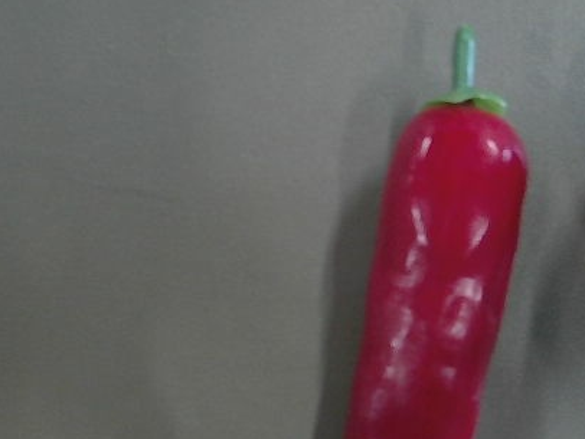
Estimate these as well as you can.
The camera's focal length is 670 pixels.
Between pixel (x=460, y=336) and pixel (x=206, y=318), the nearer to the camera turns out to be pixel (x=460, y=336).
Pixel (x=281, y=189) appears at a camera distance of 0.180m.
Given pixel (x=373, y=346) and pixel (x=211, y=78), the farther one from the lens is pixel (x=211, y=78).
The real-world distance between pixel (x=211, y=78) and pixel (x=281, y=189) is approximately 0.035m.
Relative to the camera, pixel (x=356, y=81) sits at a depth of 0.183m.
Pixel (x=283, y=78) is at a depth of 0.184m.
